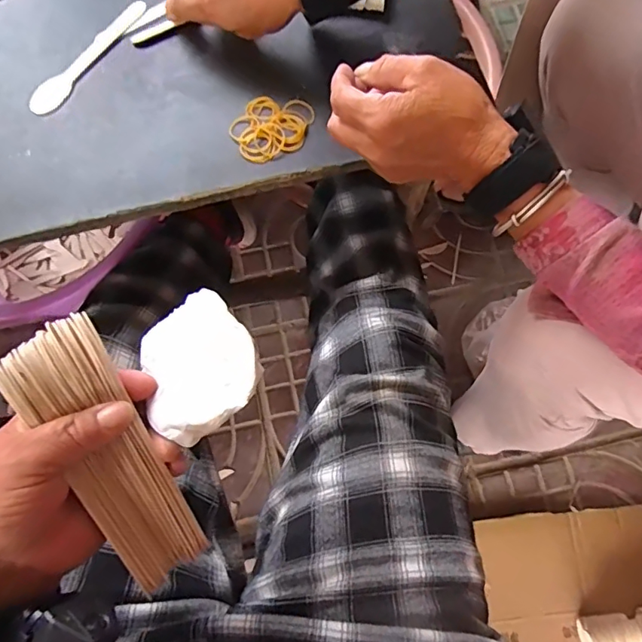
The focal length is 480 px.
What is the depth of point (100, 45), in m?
0.46
